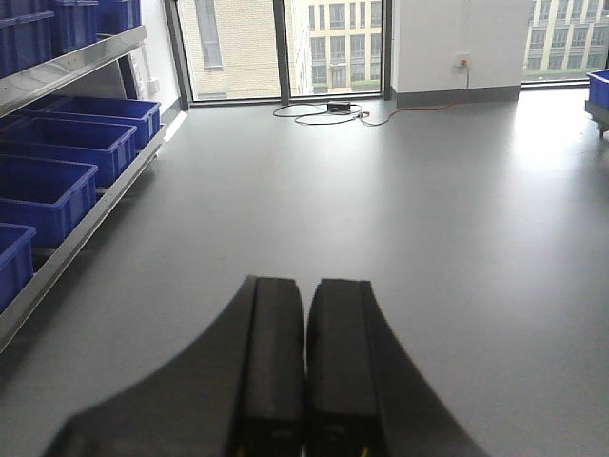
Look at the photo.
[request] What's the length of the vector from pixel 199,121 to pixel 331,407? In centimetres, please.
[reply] ~360.5 cm
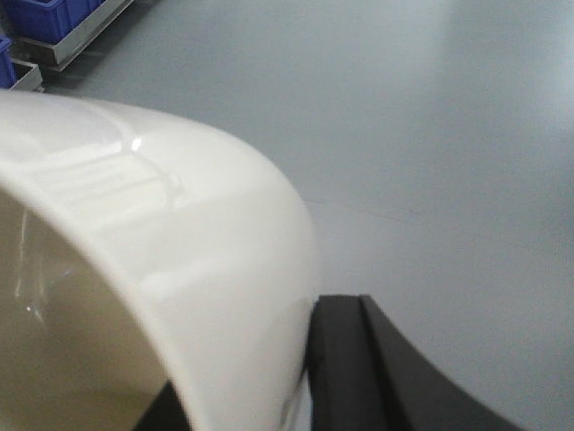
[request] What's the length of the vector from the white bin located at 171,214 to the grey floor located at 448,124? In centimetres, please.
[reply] ~171.1 cm
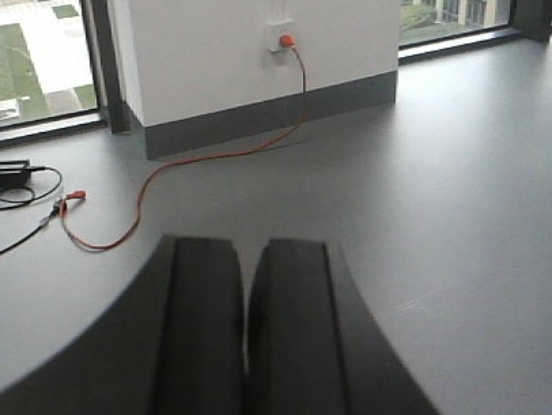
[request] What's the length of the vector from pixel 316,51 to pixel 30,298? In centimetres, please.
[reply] ~117.3 cm
